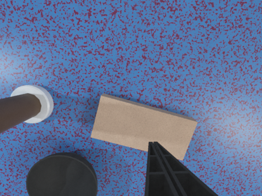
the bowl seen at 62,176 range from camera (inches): 14.4
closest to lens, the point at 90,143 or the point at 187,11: point at 187,11
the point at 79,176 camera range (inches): 14.4
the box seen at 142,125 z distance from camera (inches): 12.3
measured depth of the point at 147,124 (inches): 12.3
